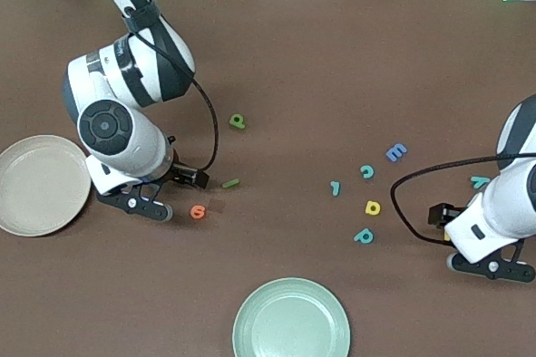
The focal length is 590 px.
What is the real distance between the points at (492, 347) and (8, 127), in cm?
99.9
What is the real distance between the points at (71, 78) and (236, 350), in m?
0.516
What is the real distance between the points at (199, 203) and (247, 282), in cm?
17.7
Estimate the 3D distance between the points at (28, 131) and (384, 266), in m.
0.736
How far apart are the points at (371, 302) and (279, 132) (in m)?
0.371
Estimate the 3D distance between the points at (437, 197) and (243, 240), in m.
0.373
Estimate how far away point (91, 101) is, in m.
0.763
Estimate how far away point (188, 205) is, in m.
1.114
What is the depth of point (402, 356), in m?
1.021
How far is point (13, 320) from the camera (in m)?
1.038
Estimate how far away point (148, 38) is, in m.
0.792
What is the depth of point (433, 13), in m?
1.244
